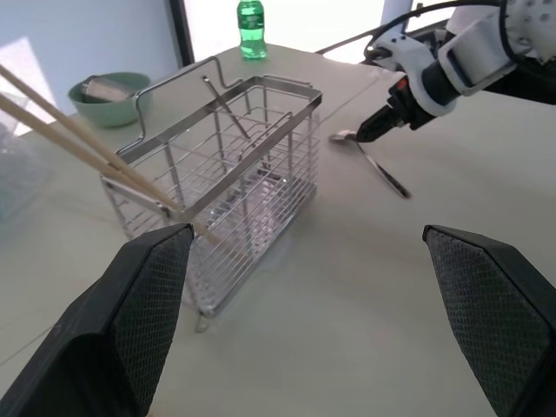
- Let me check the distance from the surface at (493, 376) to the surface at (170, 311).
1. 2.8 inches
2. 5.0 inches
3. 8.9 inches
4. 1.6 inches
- 1
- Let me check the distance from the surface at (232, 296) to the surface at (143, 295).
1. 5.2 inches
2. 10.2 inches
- 2
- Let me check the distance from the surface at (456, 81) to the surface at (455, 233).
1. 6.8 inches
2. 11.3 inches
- 2
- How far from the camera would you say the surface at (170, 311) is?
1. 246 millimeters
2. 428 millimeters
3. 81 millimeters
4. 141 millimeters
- 3
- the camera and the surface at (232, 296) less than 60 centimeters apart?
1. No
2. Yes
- 2
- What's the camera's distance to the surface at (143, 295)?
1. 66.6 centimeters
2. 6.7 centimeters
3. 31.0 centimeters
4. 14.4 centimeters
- 2
